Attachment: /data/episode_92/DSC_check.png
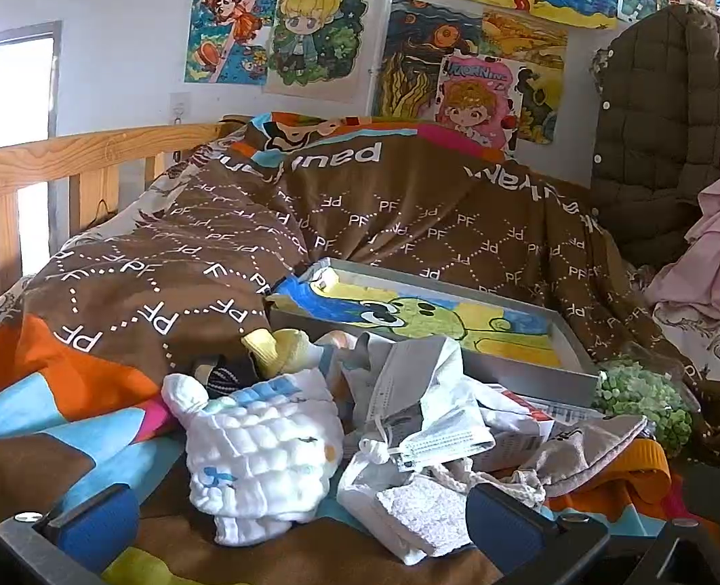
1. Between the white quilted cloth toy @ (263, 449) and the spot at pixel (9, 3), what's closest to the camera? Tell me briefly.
Should be the white quilted cloth toy @ (263, 449).
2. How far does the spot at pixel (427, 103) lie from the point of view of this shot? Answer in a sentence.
I'd estimate 137 centimetres.
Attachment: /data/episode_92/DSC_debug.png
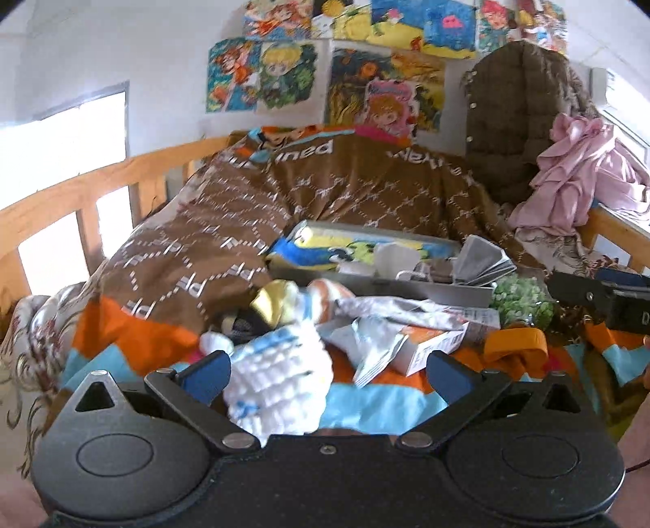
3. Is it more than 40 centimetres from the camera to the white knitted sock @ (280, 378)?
No.
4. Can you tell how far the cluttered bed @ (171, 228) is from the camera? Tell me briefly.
Roughly 46 centimetres from the viewpoint.
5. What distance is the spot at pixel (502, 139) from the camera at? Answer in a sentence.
It's 87 centimetres away.
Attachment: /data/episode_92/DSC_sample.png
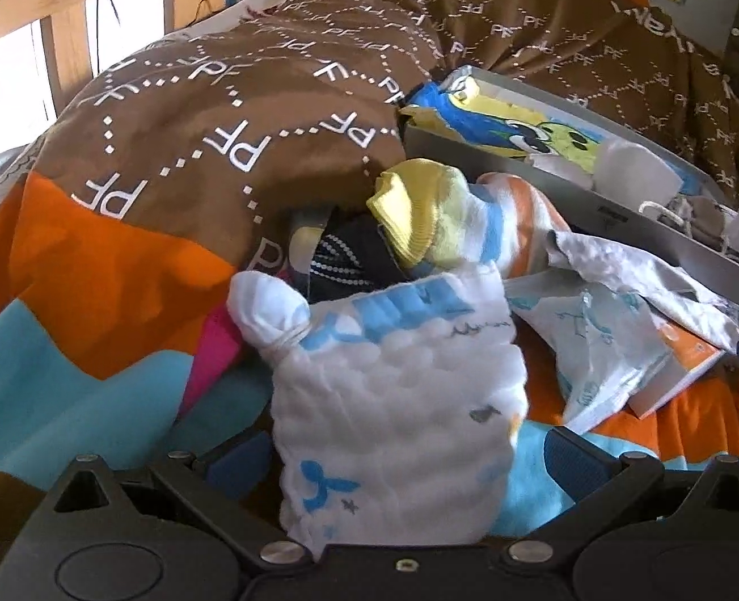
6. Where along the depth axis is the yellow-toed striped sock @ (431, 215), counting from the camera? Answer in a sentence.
I'd estimate 20 centimetres.
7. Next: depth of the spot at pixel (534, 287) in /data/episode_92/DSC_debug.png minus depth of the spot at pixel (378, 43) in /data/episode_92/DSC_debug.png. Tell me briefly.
About -59 centimetres.
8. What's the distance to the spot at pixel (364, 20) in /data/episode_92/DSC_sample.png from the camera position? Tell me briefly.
Maybe 41 centimetres.
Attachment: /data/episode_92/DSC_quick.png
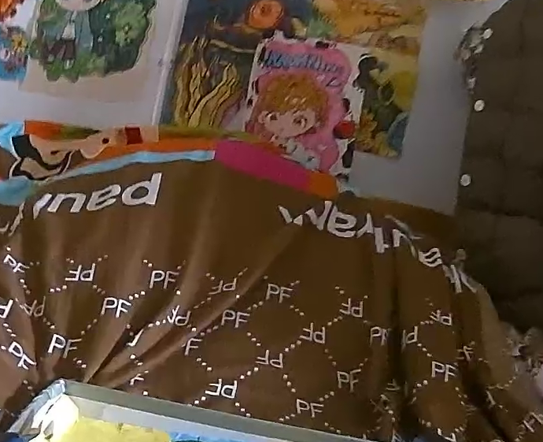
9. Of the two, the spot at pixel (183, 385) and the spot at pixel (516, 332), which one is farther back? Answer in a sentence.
The farther one is the spot at pixel (516, 332).
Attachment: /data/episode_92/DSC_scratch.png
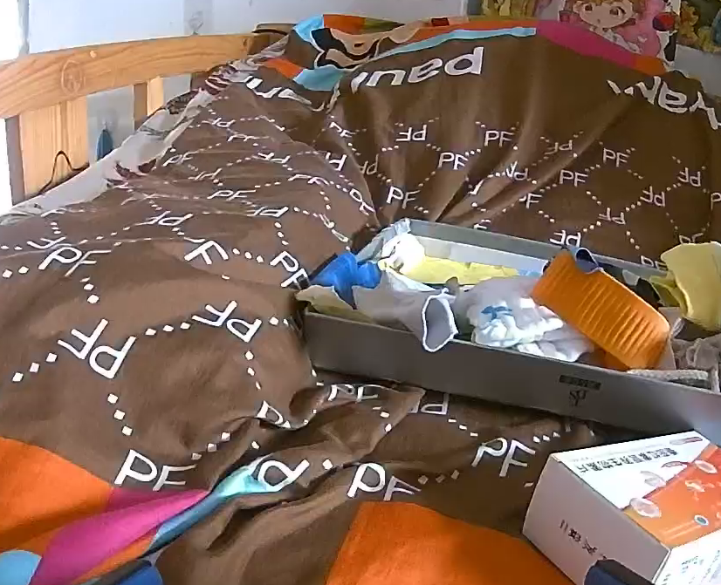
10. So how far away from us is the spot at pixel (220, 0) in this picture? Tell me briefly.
Roughly 129 centimetres from the viewpoint.
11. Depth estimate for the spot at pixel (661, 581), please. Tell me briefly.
22 centimetres from the camera.
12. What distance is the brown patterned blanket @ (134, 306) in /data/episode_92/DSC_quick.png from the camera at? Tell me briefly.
Estimated at 65 centimetres.
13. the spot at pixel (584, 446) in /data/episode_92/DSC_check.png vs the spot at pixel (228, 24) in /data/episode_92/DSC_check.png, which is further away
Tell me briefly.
The spot at pixel (228, 24) in /data/episode_92/DSC_check.png.
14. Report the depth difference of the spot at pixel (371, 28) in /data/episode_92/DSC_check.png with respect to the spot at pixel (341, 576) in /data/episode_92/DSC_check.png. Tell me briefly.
107 centimetres farther.
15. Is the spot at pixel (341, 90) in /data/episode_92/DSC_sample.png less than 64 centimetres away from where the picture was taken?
Yes.
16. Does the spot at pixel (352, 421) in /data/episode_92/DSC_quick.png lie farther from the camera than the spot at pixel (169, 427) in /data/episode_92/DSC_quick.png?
Yes.
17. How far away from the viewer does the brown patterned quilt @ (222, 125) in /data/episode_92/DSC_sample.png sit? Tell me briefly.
About 21 centimetres.
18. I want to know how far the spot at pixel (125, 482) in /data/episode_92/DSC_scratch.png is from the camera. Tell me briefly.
Roughly 26 centimetres.
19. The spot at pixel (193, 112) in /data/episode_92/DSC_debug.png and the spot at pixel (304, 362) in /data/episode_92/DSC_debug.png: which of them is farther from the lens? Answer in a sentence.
The spot at pixel (193, 112) in /data/episode_92/DSC_debug.png is deeper.
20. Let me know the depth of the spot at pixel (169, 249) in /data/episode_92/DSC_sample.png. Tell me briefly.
Looks like 18 centimetres.
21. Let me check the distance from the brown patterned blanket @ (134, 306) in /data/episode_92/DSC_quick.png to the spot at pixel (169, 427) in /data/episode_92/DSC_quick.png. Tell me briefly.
Estimated: 17 centimetres.
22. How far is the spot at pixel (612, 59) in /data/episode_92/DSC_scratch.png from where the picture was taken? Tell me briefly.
86 centimetres from the camera.
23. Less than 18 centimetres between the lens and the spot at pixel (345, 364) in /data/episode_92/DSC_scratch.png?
No.
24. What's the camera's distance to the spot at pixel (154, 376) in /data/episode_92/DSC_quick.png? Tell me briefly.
Roughly 60 centimetres.
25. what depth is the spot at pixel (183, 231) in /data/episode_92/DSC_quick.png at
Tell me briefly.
Somewhere near 76 centimetres.
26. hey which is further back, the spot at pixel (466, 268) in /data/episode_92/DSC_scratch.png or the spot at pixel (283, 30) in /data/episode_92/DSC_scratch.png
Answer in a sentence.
My answer is the spot at pixel (283, 30) in /data/episode_92/DSC_scratch.png.
